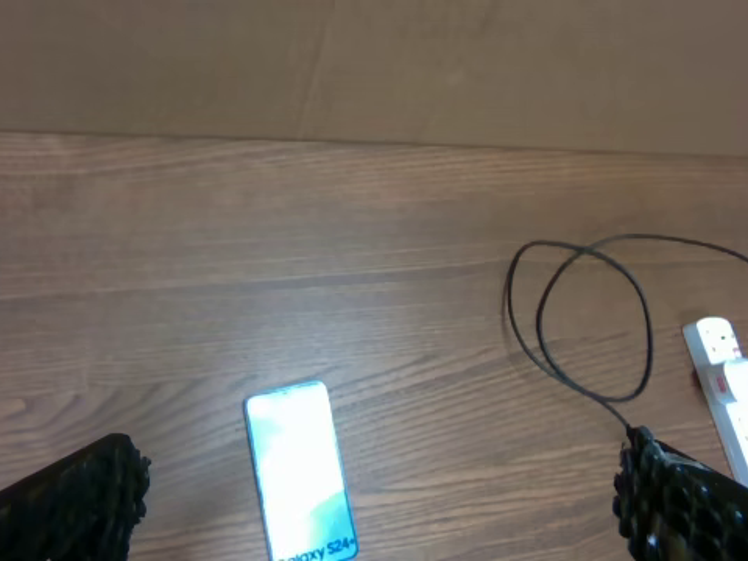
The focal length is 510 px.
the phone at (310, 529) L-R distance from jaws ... 6.6 centimeters to the left
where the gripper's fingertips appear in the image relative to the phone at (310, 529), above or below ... above
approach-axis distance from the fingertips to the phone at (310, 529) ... 22.9 centimeters
